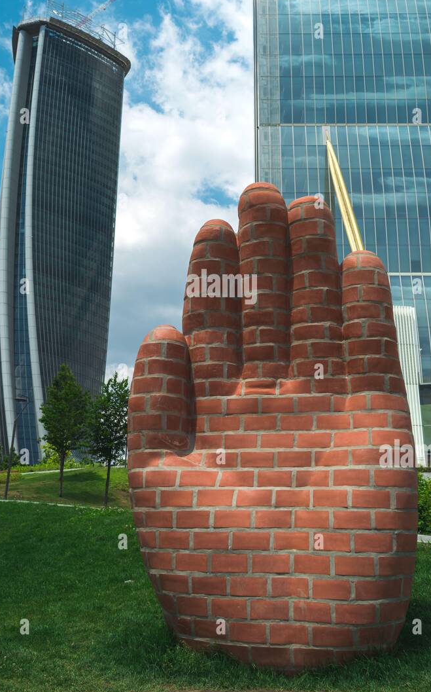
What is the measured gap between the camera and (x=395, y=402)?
553 centimetres

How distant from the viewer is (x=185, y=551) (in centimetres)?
538

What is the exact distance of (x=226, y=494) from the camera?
5403 mm

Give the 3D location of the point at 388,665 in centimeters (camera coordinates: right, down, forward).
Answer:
(127, 233, 496)

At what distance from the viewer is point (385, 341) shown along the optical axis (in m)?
5.66

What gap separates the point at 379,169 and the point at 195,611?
6113cm

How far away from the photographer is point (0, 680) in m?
5.26

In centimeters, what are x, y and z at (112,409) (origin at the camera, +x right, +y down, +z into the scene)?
(-473, 289, 3067)

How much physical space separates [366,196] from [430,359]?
1628cm

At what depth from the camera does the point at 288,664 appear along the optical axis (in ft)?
16.5

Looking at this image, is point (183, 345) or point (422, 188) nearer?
point (183, 345)

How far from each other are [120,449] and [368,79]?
48.7 meters

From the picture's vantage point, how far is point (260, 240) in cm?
595

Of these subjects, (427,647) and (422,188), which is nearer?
(427,647)

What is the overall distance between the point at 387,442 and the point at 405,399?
0.47 meters

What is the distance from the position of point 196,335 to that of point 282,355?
793 millimetres

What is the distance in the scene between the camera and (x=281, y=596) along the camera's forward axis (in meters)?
5.12

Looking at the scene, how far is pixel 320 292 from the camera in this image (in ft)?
19.1

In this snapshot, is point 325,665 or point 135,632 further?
point 135,632

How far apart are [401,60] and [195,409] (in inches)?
2665

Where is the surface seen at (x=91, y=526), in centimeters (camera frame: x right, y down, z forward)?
(-279, 405, 1524)

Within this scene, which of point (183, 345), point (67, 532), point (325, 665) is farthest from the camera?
point (67, 532)

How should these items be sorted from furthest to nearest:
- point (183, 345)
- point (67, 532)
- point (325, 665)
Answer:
point (67, 532), point (183, 345), point (325, 665)
